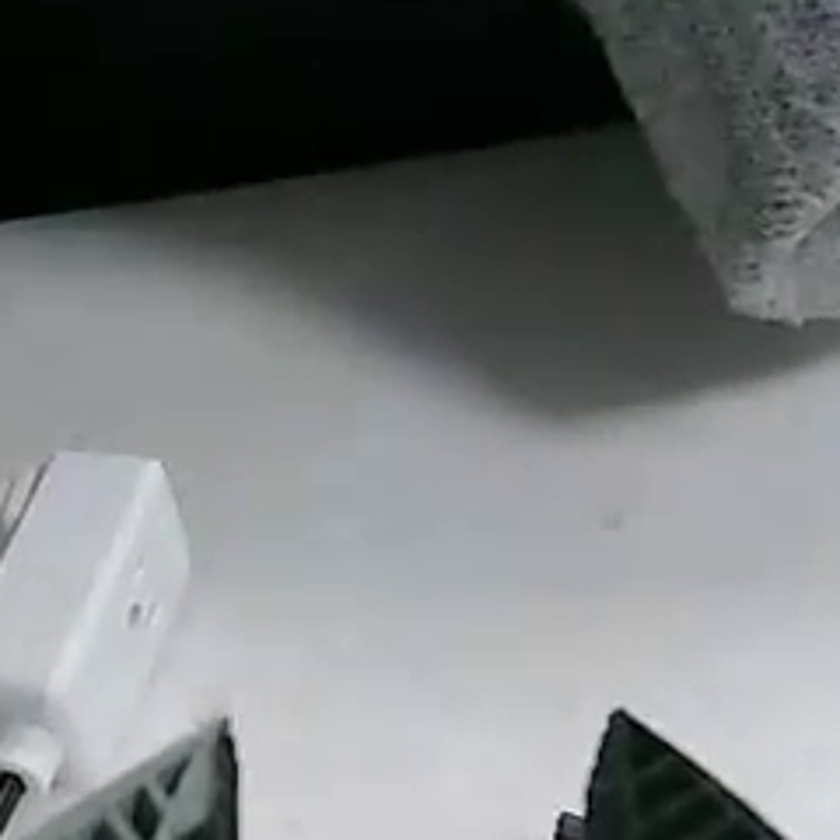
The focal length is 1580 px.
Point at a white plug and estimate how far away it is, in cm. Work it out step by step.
Pixel: (85, 600)
Opposite edges: (7, 771), (144, 461)
Apparent size = sqrt((144 - 7)^2 + (771 - 461)^2) = 339 px
Physical size: about 5.2 cm
Distance = focal length * physical size / apparent size = 1580 * 5.2 / 339 = 24.2 cm
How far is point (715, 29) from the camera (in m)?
0.25
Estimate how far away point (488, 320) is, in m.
0.28
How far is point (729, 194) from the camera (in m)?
0.26
